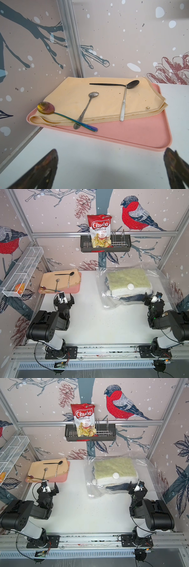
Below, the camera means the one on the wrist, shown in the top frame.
the pink tray at (139, 134) approach depth from the fingertips (m) = 0.112
the pink tray at (139, 134) left-right offset from the gripper axis (m) = right: 0.067
